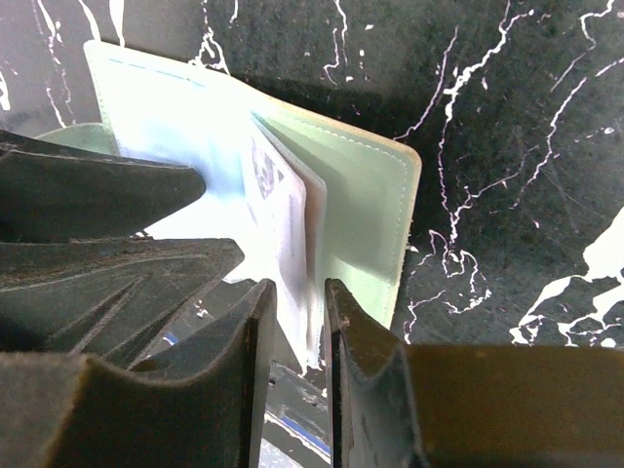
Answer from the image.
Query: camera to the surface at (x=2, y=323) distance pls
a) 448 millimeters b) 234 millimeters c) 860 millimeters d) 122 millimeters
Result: d
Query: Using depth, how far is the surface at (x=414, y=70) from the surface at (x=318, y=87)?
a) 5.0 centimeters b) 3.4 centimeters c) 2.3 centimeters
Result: b
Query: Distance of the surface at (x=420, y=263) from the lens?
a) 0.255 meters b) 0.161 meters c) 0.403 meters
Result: b
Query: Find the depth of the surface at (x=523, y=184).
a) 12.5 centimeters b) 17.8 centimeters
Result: a
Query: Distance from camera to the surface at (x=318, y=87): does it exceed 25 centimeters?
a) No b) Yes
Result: a
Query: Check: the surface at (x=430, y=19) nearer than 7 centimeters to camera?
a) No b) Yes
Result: a
